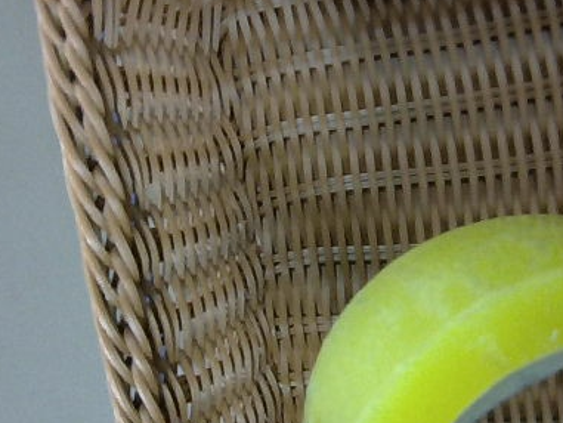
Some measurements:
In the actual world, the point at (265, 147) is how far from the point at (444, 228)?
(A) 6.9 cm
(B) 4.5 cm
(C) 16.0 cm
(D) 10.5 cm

(A)

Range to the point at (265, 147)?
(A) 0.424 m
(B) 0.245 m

(B)

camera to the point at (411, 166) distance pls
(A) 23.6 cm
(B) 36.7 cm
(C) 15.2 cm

(A)

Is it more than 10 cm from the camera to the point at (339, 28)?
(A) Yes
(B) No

(A)

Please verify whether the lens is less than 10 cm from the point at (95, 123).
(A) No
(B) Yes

(A)

